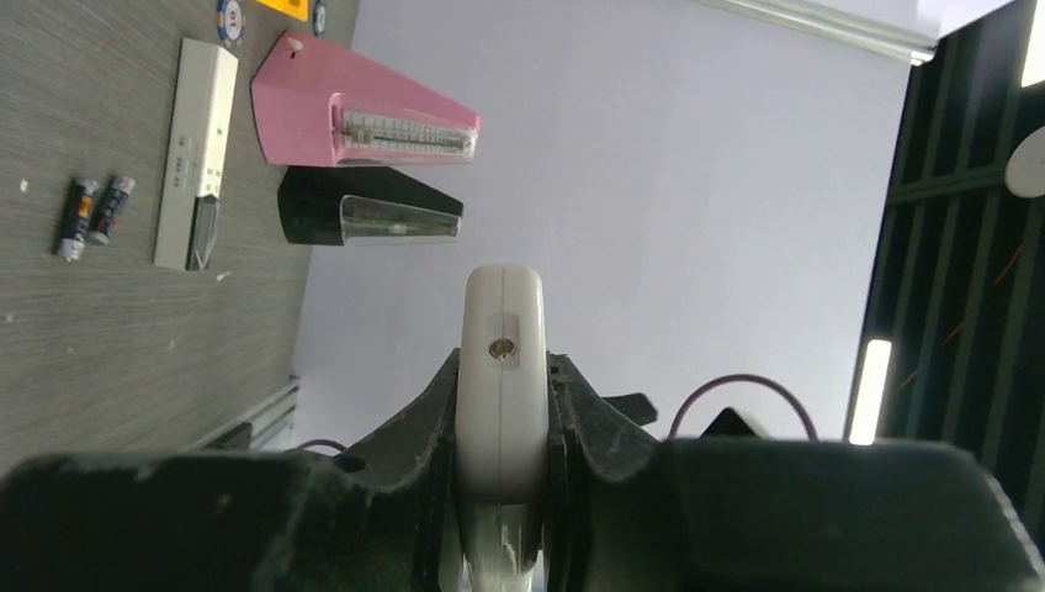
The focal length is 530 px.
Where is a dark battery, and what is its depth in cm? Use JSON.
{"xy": [117, 194], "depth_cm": 29.8}
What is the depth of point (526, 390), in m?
0.096
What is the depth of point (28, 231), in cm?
25.0
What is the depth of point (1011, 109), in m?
2.107
